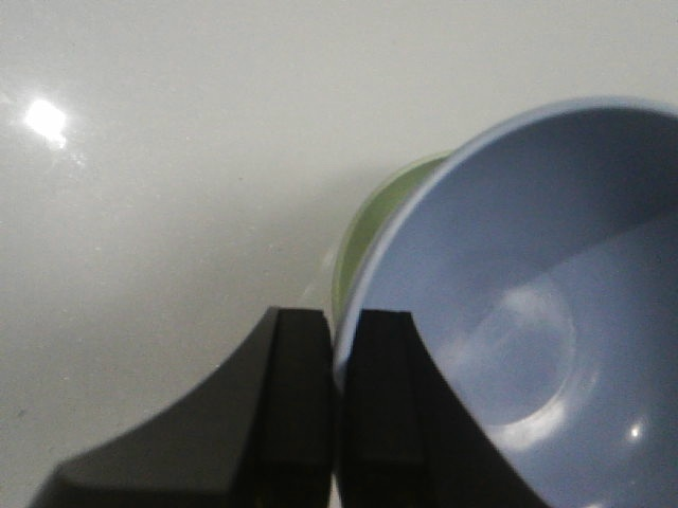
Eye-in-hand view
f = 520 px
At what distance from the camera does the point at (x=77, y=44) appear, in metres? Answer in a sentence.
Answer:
I'd estimate 0.285 meters.
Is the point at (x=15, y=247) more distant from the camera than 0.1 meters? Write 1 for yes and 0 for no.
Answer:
1
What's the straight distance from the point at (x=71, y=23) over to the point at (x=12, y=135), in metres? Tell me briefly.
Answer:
About 0.070 meters.
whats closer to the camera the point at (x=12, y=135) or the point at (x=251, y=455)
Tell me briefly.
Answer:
The point at (x=251, y=455), I think.
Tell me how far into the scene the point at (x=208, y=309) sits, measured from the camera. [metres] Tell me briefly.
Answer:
Around 0.269 meters.
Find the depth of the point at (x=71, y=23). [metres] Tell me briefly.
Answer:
Estimated at 0.287 meters.
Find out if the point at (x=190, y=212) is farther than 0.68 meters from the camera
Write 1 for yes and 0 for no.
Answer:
0
